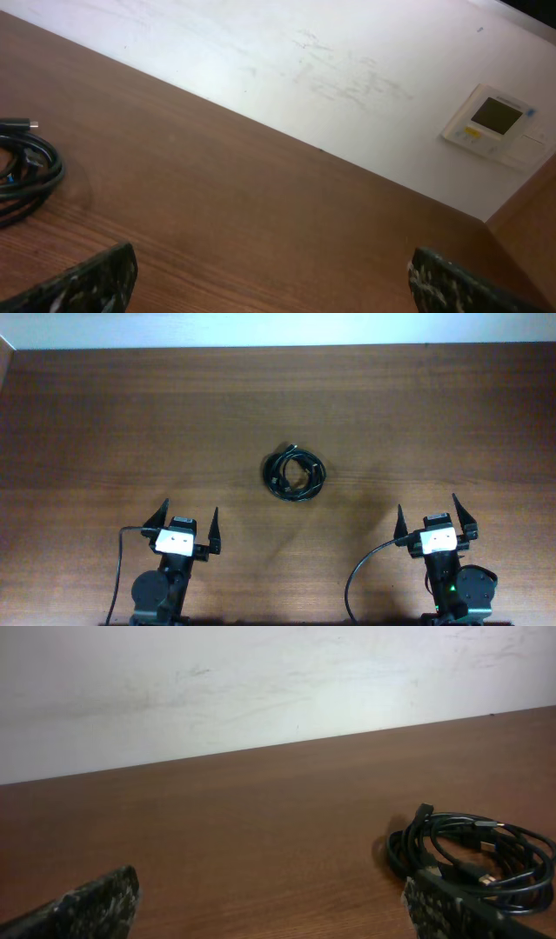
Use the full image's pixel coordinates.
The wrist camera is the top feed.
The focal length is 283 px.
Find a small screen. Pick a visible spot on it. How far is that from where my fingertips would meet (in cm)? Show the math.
Where the fingertips would meet: pixel (274, 259), depth ≈ 9.5 cm
Small screen: pixel (496, 122), depth ≈ 57.0 cm
Ahead = object depth - fingertip depth = 57.0 - 9.5 = 47.5 cm
Right of the fingertips ≈ 45.0 cm
Down from the fingertips ≈ -10.3 cm
Distance = sqrt(ahead^2 + right^2 + down^2) = sqrt(47.5^2 + 45.0^2 + (-10.3)^2) = 66.2 cm
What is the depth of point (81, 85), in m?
0.461
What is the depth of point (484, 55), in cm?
52.3
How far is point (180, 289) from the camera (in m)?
0.251
